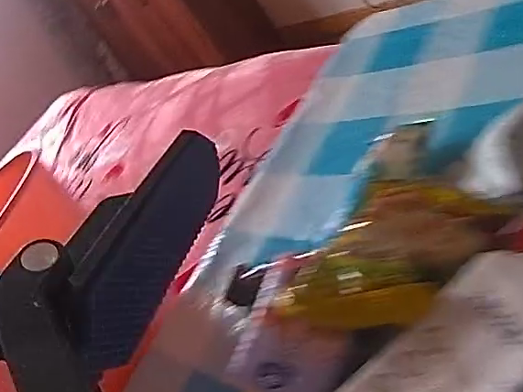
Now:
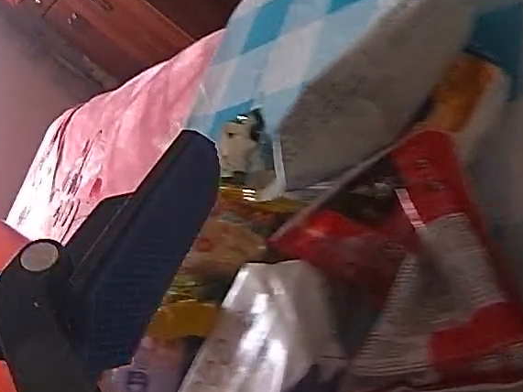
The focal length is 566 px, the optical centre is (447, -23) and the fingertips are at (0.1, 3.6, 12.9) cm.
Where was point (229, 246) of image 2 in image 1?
[444, 238]
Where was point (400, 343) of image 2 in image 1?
out of view
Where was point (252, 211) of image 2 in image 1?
[458, 210]
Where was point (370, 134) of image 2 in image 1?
out of view
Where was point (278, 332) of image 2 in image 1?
out of view
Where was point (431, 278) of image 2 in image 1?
out of view
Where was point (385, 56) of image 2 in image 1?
out of view
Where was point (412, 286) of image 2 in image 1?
out of view
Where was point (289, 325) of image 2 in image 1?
out of view
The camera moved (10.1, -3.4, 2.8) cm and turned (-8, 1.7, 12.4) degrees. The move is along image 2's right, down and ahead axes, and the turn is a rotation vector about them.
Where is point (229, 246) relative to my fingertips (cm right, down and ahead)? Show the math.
In image 1: (444, 238)
Lens distortion: too large to triangulate
Depth ≈ 20.3 cm
Right of the camera ≈ -9.1 cm
Down from the camera ≈ 11.2 cm
Offset = (right, down, depth) - fingertips = (-9.1, 11.2, 20.3) - (0.1, 3.6, 12.9) = (-9.2, 7.6, 7.4) cm
Between the fingers? no
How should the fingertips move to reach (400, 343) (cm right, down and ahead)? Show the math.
In image 1: out of view, so can't triangulate
Depth ≈ 14.8 cm
Right of the camera ≈ -1.4 cm
Down from the camera ≈ 11.3 cm
Offset = (right, down, depth) - fingertips = (-1.4, 11.3, 14.8) - (0.1, 3.6, 12.9) = (-1.5, 7.7, 1.9) cm
Between the fingers? no
